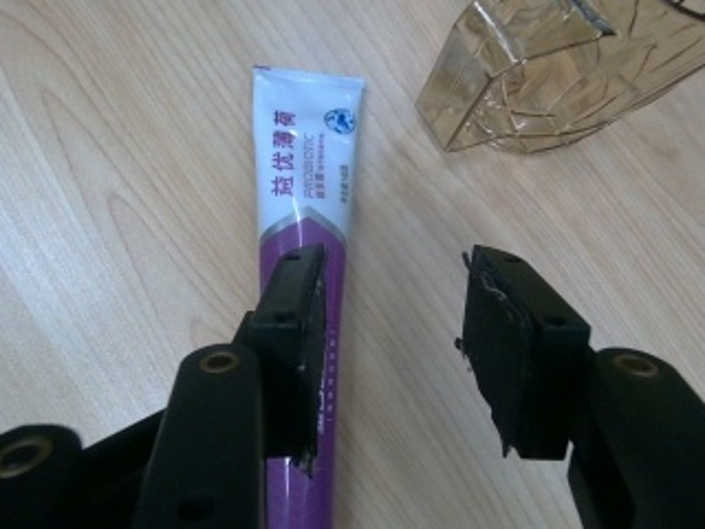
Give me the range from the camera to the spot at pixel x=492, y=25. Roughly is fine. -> 13 cm
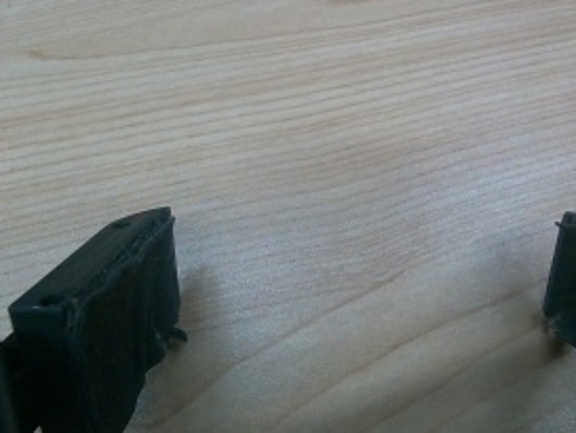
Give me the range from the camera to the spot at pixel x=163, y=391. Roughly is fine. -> 10 cm
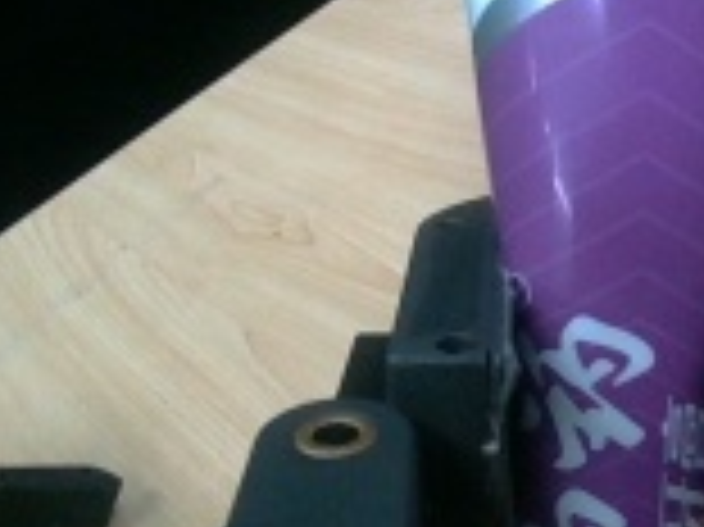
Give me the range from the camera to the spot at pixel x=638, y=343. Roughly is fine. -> 8 cm
